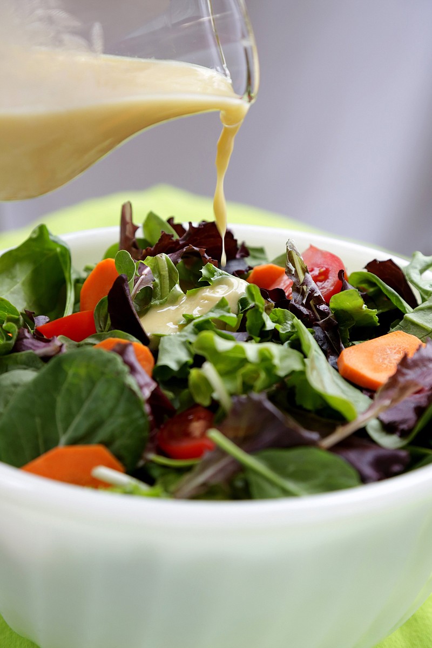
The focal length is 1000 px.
Who's closer to the camera, the spinach leaf @ 376,281 or the carrot slice @ 74,464?
Answer:
carrot slice
Quick check: how far is the dark purple lettuce leaf @ 249,437 from the red tomato piece @ 71,326? Give it in mm. Just the number.
Answer:
136
Measure longest side of the carrot slice @ 74,464. Give it in mm. Just the number.
Answer:
32
